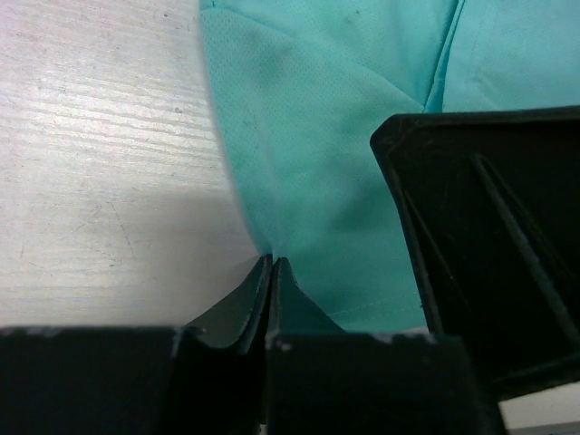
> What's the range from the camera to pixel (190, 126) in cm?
13.8 cm
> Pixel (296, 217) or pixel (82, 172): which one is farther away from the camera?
pixel (296, 217)
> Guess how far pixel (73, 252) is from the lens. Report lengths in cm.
13.0 cm
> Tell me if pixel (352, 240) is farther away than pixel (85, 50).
yes
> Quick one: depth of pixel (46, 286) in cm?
12.9 cm
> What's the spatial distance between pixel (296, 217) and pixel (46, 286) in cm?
9.9 cm
